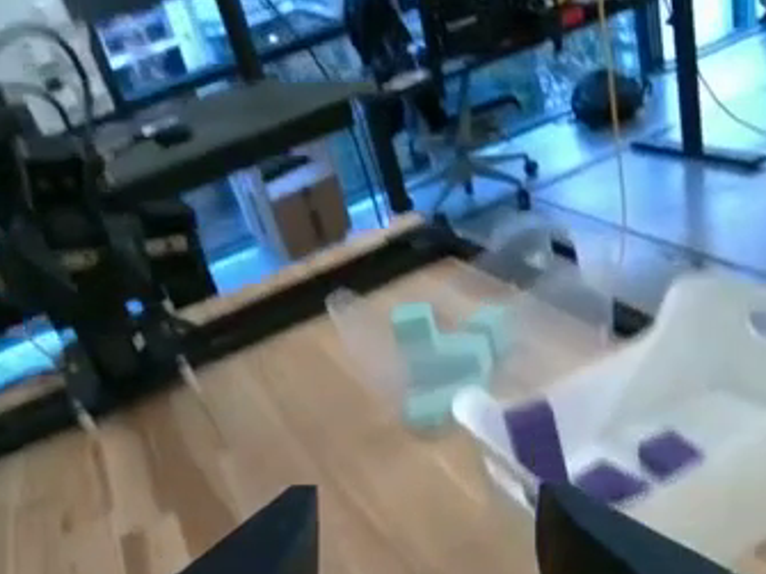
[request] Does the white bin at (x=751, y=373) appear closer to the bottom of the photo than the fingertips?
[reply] No.
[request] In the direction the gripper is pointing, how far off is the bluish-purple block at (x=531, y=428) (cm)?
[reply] Around 26.6 centimetres forward.
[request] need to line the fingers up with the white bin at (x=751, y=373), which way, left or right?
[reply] I'd say right.
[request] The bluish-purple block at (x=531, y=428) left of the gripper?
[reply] no
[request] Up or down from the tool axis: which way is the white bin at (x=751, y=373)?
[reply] For pointing at the white bin at (x=751, y=373), the required vertical shift in the gripper's own frame is down.
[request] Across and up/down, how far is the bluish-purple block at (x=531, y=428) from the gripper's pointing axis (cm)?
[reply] The gripper should go 7.6 centimetres right and 10.4 centimetres down.
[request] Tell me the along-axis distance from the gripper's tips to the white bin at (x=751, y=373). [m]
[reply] Roughly 0.337 metres ahead of the tips.
